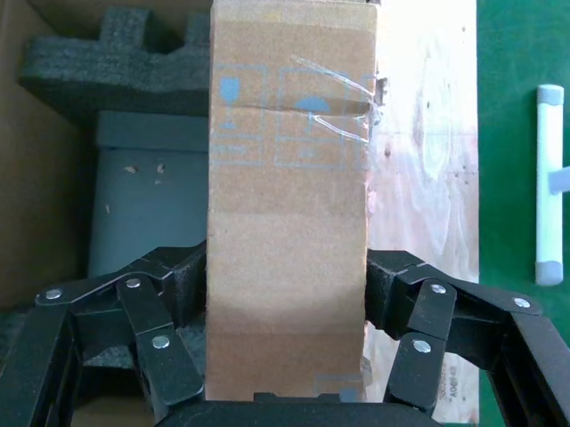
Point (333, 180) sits 12.4 cm from the camera.
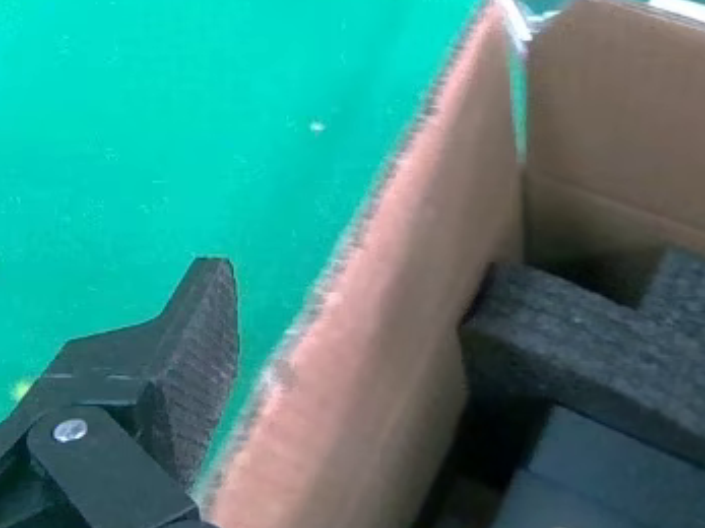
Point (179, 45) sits 56.7 cm from the camera.
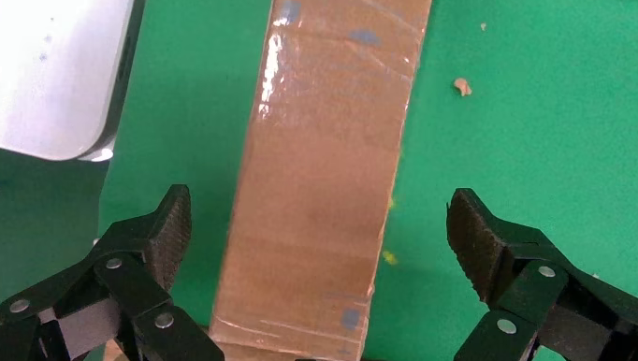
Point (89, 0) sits 74.1 cm from the camera.
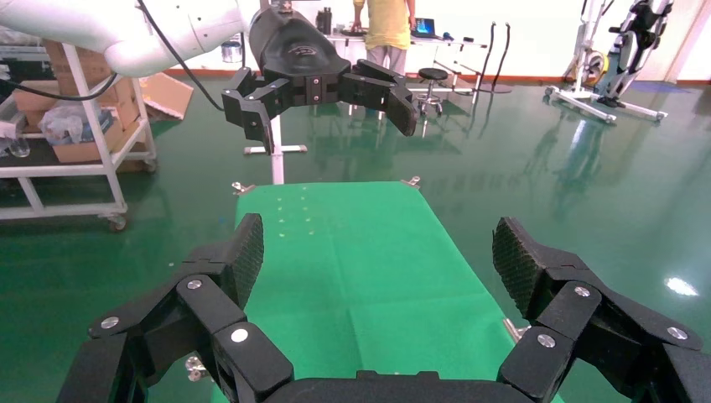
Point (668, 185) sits 260.7 cm from the camera.
